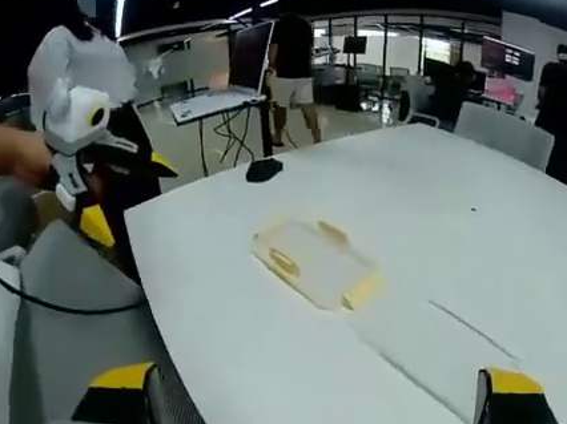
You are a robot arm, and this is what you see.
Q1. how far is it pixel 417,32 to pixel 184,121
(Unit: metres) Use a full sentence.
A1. The segment joining pixel 417,32 and pixel 184,121 has a length of 4.844m.

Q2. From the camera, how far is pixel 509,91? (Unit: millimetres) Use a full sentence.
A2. Seen from the camera, pixel 509,91 lies at a depth of 2028mm.

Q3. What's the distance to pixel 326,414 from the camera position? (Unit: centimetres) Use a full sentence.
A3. The distance from the camera to pixel 326,414 is 20.8cm.

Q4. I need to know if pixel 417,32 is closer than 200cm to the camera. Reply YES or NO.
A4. NO

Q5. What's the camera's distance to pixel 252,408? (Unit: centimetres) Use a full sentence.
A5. Relative to the camera, pixel 252,408 sits at a depth of 21.9cm.

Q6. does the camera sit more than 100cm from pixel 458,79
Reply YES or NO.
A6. YES

